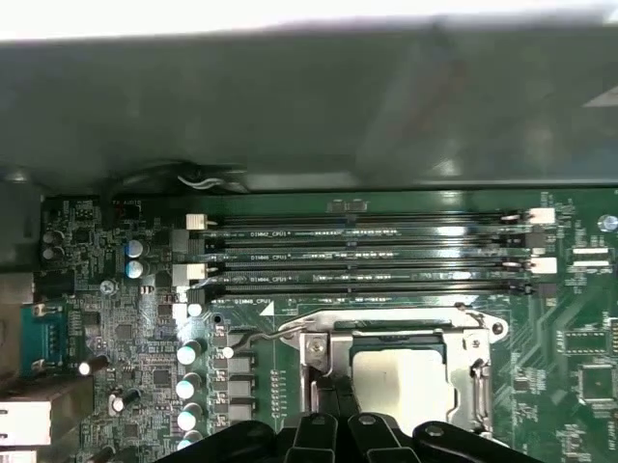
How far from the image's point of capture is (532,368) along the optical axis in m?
0.171

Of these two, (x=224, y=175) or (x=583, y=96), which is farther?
(x=224, y=175)

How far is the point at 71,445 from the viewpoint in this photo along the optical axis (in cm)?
16.5

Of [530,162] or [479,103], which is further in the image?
[530,162]

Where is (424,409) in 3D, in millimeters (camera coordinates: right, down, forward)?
(50, 75, 163)

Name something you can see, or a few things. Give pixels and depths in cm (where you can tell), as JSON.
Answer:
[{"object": "thin wire lever", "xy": [256, 336]}, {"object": "motherboard", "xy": [579, 367], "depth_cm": 17.1}]

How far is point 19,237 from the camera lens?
5.14 inches

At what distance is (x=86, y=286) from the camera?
0.174 metres

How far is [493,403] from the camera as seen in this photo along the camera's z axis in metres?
0.171

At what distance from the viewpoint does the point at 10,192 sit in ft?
0.409

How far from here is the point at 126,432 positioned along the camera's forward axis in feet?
0.561

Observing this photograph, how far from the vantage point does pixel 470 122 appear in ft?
0.292

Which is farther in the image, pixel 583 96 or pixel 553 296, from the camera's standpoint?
pixel 553 296

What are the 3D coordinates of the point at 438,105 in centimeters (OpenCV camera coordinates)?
(2.7, -2.7, 7.9)

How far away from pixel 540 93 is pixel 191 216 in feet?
0.408

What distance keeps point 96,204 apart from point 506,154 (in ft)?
0.558

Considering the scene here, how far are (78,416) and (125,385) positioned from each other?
0.81 inches

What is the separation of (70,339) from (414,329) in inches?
6.14
